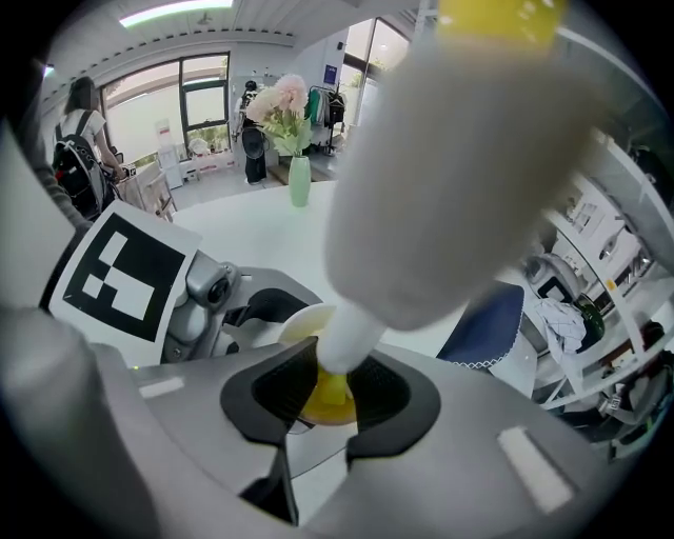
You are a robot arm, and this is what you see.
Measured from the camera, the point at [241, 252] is 27 centimeters away.
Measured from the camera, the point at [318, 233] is 34 centimeters away.
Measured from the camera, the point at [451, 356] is 20 centimeters away.
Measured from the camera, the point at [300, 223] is 36 centimeters away.
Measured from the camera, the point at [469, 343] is 21 centimeters away.
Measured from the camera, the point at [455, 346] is 21 centimeters away.
